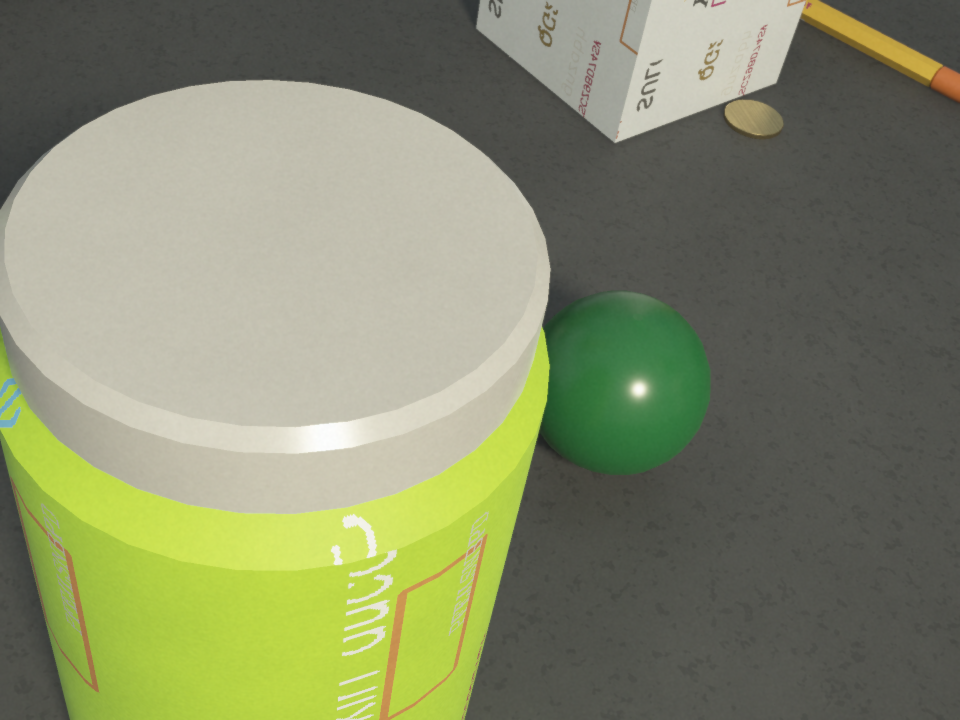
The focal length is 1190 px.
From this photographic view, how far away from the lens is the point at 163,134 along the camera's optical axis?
0.524 ft

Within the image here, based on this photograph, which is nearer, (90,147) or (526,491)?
(90,147)

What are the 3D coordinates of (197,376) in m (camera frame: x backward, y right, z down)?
(-0.131, -0.031, 0.002)

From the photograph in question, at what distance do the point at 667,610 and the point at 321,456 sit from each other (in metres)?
0.150

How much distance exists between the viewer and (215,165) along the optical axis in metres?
0.157

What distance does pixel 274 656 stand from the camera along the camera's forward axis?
0.500 ft

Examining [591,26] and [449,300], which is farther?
[591,26]

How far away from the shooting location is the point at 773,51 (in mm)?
401

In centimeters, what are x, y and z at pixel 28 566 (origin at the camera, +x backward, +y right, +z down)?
(-24.7, -9.4, 4.3)

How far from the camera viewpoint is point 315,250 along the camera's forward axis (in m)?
0.148

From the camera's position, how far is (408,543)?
143 millimetres

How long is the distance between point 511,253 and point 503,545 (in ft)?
0.150

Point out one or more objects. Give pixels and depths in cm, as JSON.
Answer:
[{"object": "ball", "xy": [623, 383], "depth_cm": 25.4}, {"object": "coin", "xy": [753, 119], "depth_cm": 39.6}]

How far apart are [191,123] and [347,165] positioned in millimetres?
22

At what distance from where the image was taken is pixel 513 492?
161mm

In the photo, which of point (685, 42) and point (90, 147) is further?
point (685, 42)

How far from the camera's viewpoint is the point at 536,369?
164mm
